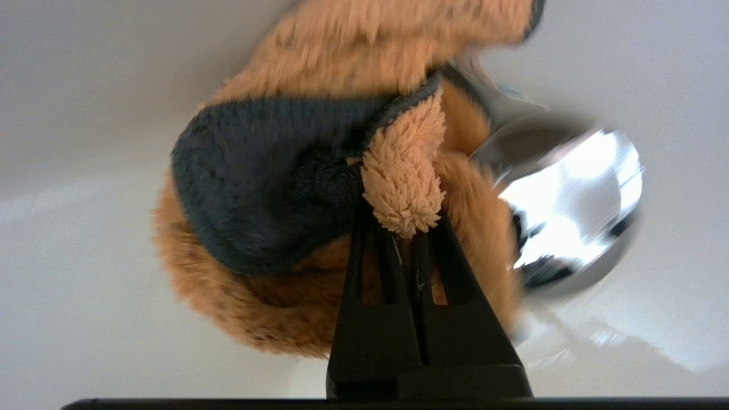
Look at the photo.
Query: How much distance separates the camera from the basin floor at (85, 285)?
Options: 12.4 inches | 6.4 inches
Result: 6.4 inches
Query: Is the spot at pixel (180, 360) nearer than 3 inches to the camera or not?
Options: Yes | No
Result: No
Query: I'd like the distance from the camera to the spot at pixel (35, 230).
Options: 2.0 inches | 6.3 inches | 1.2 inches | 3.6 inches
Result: 6.3 inches
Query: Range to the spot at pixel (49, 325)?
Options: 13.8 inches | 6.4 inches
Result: 6.4 inches
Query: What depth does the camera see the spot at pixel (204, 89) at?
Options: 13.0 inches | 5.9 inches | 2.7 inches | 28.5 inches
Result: 5.9 inches
